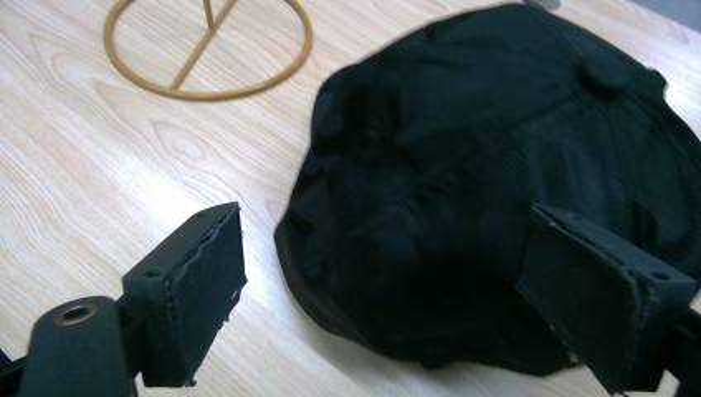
[request] Compute the depth of pixel x=305, y=47 in camera coordinates. Report lengths in m. Just the number.
[reply] 0.30
[request] camera to pixel x=104, y=252 distance pls
Report lengths in m. Just the number.
[reply] 0.20
[request] Find the distance between pixel x=63, y=154 and pixel x=104, y=252. Report lengths in m. Just the number.
[reply] 0.08
[request] Depth reading at pixel x=118, y=159? Report lengths in m. Just the number.
[reply] 0.22
[request] What is the depth value of pixel x=647, y=376? Report lengths in m. Just the number.
[reply] 0.06
[request] Distance of pixel x=185, y=37 from the lens? Report lengths in m. Just the number.
[reply] 0.29
[request] How far off is pixel x=63, y=154 from whoever took this picture? Report lengths in m. Just the number.
[reply] 0.22
[request] camera to pixel x=227, y=184 distance pls
Report lengths in m. Just the number.
[reply] 0.23
